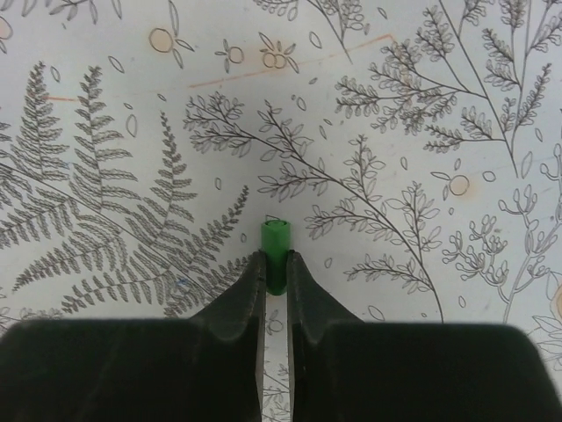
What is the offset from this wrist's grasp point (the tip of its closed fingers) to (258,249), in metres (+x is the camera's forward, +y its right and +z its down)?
(0.003, -0.009, -0.004)

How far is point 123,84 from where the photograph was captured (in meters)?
0.13

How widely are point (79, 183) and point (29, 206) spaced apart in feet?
0.08

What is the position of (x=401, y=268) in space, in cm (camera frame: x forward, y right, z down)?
(16.0, 5.6, 2.5)

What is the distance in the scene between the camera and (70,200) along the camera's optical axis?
140 mm

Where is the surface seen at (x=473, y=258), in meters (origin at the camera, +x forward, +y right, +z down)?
(0.161, 0.090, 0.020)

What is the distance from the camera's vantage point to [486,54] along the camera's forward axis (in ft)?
0.45

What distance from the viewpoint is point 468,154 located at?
147 mm

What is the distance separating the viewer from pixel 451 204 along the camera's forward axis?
0.15m

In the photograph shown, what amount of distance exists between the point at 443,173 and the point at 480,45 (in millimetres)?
52

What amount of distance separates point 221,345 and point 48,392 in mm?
19

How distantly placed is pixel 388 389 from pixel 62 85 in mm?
148

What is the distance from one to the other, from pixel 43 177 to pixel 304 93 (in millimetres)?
109

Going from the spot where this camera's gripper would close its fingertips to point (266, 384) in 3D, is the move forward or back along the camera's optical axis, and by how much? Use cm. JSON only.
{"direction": "forward", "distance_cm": 2.4}

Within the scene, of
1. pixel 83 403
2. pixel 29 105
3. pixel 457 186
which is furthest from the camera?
pixel 457 186

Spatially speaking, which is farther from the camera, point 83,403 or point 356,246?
point 356,246

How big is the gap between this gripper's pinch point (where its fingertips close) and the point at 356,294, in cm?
4.3

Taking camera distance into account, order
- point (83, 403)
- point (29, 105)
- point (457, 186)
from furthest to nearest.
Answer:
point (457, 186)
point (29, 105)
point (83, 403)

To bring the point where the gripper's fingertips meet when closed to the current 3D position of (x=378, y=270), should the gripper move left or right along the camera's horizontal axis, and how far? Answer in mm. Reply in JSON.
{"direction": "right", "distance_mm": 46}

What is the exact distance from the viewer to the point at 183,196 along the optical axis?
0.14 meters

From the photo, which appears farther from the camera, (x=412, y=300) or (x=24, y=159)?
(x=412, y=300)

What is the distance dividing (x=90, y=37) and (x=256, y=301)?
113 millimetres

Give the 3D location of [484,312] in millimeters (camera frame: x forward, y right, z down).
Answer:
(170, 101, 49)

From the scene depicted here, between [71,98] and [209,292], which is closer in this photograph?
[71,98]

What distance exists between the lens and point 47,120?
131mm

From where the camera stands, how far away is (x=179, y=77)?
0.13 m

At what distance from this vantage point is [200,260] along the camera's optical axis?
152mm
